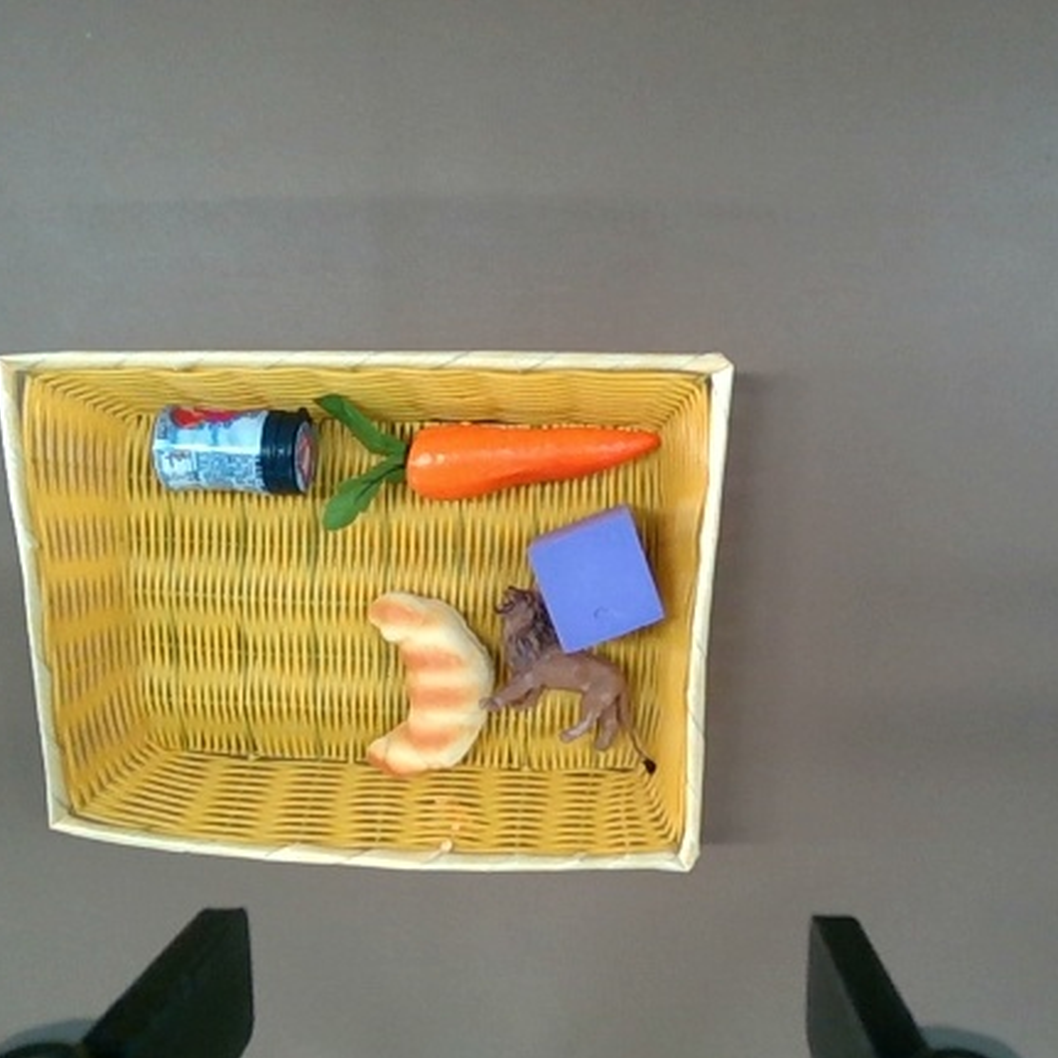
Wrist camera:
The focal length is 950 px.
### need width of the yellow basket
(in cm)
38.6cm.

